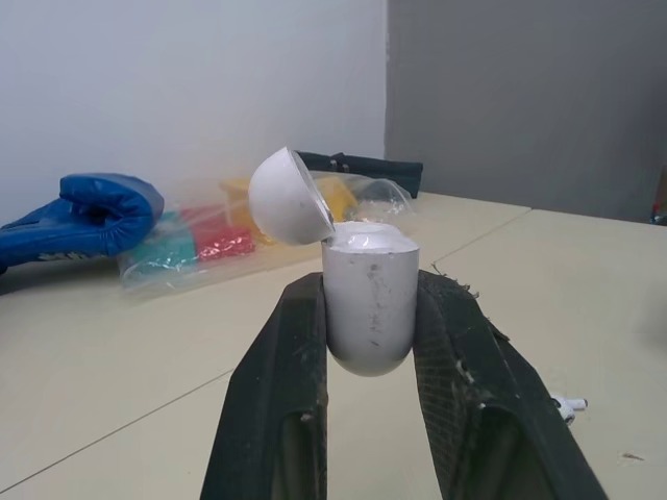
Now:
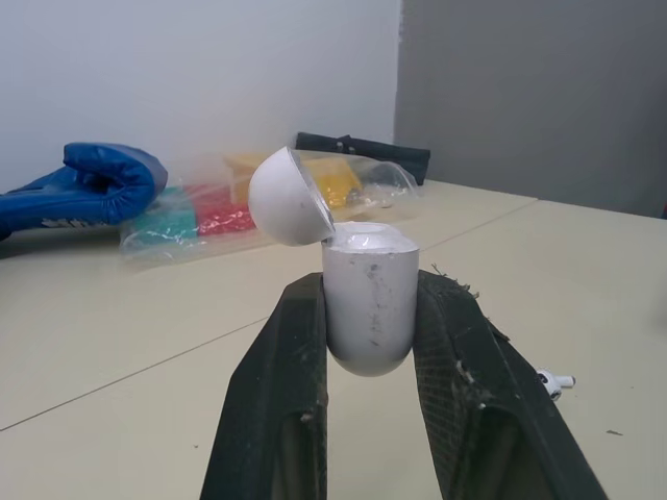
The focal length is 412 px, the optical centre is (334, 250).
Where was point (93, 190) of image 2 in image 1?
[90, 221]
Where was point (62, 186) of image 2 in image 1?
[58, 219]
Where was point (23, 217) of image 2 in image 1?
[20, 252]
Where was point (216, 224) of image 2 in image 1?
[216, 251]
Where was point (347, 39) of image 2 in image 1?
[336, 57]
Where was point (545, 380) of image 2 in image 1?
[558, 404]
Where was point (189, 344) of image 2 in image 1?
[198, 380]
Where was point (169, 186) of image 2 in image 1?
[166, 212]
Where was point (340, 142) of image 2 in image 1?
[333, 159]
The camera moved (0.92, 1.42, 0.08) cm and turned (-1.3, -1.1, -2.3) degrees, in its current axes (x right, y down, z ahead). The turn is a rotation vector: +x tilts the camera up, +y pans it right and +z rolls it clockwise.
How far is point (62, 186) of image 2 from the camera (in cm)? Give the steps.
Same point in image 1: (58, 219)
Lens distortion: small
Corrected for the turn = (58, 219) rotated by (1.3, 1.1, 2.3) degrees = (70, 199)
Disparity in y = 199 - 186 = 13 px
Pixels from centre = 199 - 250 = -51 px
Depth = (focal length · move down - pixels from centre · move ahead) / disparity = (412 · 1.42 - (-51) · 0.08) / 13 = (585.04 - (-4.08)) / 13 = 589.12 / 13 = 45.3 cm
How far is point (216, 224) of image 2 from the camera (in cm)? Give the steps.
Same point in image 1: (216, 251)
Lens distortion: small
Corrected for the turn = (216, 251) rotated by (1.3, 1.1, 2.3) degrees = (225, 237)
Disparity in y = 237 - 224 = 13 px
Pixels from centre = 237 - 250 = -13 px
Depth = (focal length · move down - pixels from centre · move ahead) / disparity = (412 · 1.42 - (-13) · 0.08) / 13 = (585.04 - (-1.04)) / 13 = 586.08 / 13 = 45.1 cm
